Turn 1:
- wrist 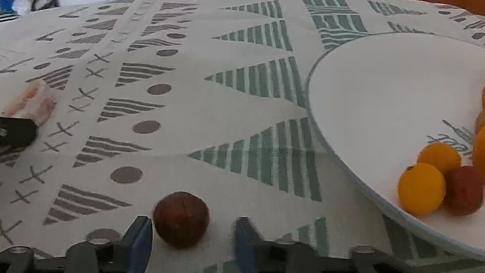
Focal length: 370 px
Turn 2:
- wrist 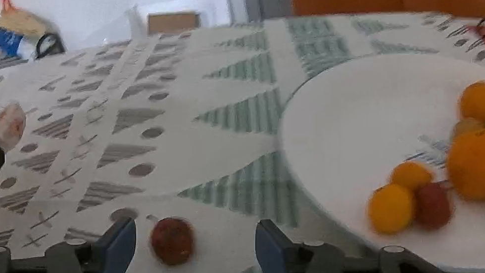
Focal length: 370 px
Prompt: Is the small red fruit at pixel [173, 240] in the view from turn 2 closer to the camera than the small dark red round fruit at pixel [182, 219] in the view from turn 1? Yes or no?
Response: No

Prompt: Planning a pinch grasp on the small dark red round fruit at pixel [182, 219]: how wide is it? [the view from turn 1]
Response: Approximately 26 millimetres

